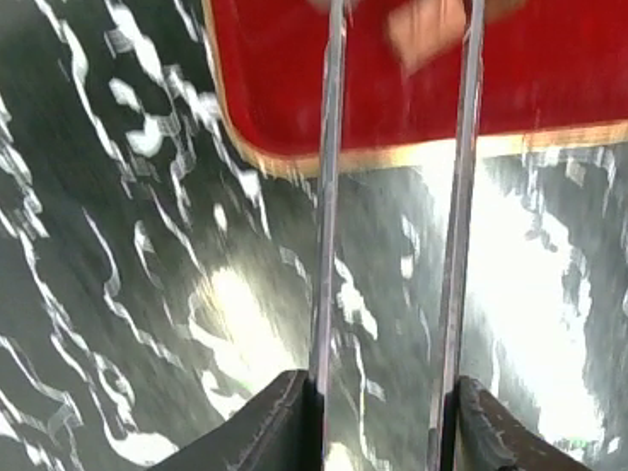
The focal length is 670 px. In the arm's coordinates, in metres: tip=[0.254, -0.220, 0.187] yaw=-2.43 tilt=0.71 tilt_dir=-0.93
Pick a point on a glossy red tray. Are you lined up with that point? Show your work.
Glossy red tray: at (577, 74)
Where the gripper would land if lowered straight down: (364, 286)
Error right in the image ≈ 0.095 m
Error up in the image ≈ 0.099 m
Image right, in the arm's axes = (cos(yaw), sin(yaw)) = (cos(-2.43), sin(-2.43)) = (-0.757, -0.653)
Image up, in the arm's axes = (-sin(yaw), cos(yaw)) = (0.653, -0.757)
Move = error right * image right + error up * image up = 0.095 * (-0.757, -0.653) + 0.099 * (0.653, -0.757) = (-0.007, -0.137) m
New position = tip + move = (0.254, -0.220) + (-0.007, -0.137) = (0.247, -0.357) m
Length of the move = sqrt((-0.007)^2 + (-0.137)^2) = 0.137 m
Lined up (within 0.02 m)? 0.137 >= 0.02, so no
